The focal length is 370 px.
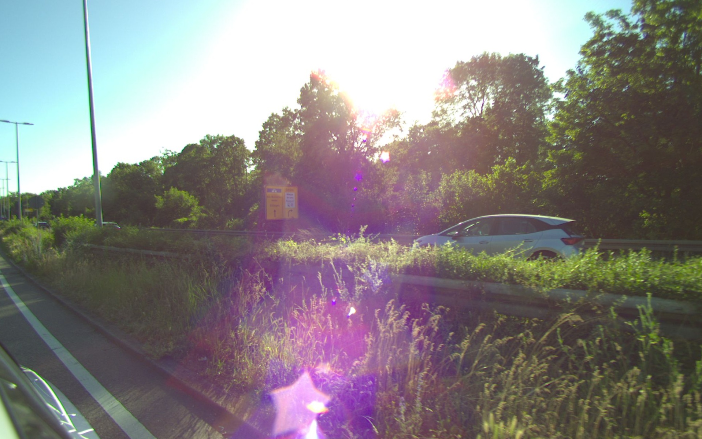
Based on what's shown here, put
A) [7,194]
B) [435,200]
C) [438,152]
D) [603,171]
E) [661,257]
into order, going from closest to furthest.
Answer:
[661,257], [603,171], [435,200], [438,152], [7,194]

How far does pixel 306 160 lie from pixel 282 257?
87.1 ft

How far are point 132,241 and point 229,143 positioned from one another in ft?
226

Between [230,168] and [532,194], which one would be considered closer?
[532,194]

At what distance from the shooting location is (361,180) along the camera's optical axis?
3668 cm

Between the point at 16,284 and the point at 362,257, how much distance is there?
9.99 meters

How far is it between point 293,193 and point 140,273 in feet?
57.4

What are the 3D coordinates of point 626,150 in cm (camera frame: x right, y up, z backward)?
(1118, 274, -1498)

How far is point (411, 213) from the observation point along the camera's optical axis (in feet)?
79.9

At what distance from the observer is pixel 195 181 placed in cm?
6886

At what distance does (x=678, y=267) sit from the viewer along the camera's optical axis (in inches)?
118

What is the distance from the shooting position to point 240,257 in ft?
20.1

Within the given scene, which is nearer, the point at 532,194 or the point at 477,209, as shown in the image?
the point at 532,194

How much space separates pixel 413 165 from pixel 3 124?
4020 cm

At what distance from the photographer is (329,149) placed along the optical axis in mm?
29791

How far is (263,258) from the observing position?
5.58 meters

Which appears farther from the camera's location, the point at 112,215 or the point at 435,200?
the point at 112,215

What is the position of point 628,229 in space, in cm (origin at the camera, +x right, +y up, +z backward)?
(552, -20, -736)

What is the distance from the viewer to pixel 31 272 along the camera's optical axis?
10.7m

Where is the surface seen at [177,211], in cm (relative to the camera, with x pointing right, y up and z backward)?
(-2220, 98, -4643)

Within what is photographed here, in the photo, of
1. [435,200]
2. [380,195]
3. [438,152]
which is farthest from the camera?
[438,152]

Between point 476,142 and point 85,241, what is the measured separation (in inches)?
1406

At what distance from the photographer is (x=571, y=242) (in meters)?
7.79
